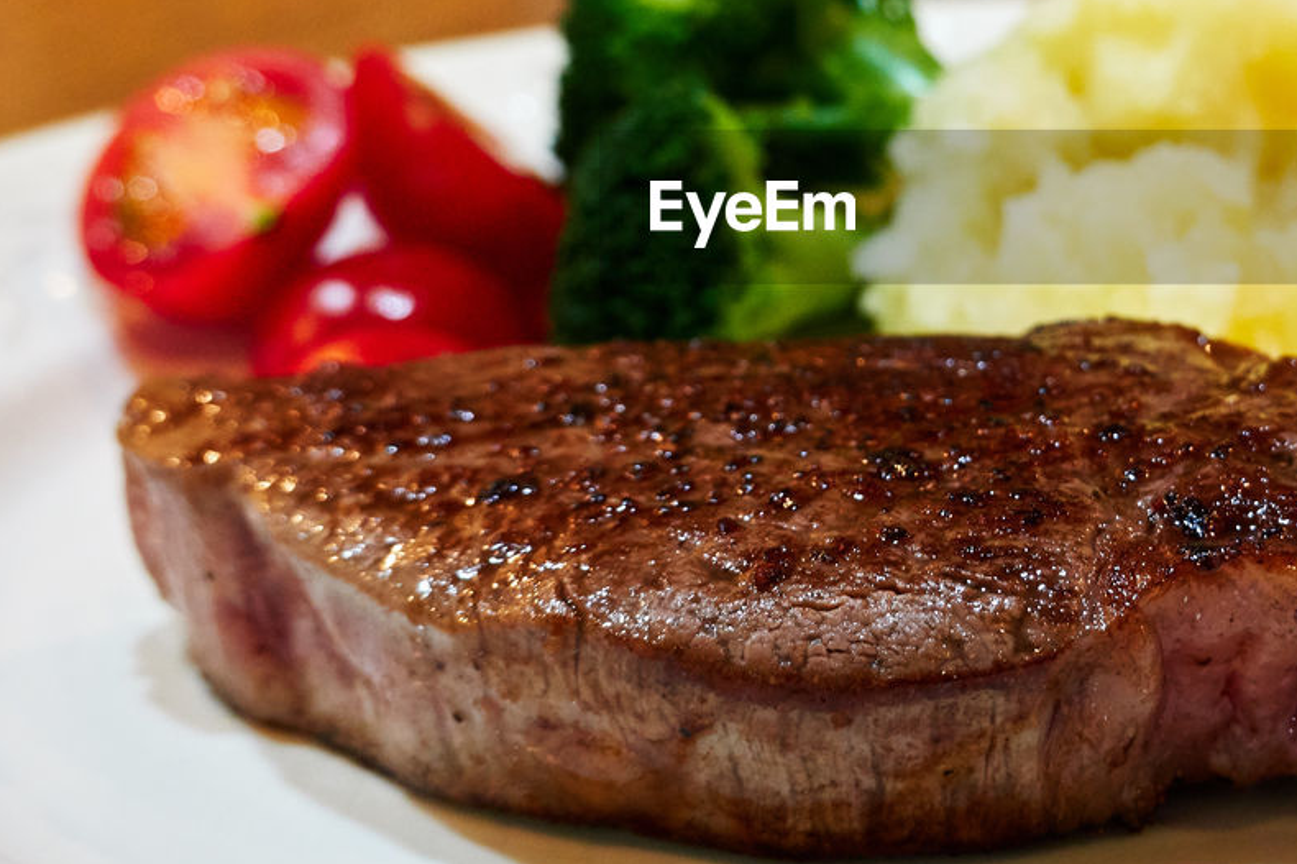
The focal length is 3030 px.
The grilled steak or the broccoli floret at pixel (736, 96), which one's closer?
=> the grilled steak
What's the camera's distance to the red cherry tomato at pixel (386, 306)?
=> 0.337 metres
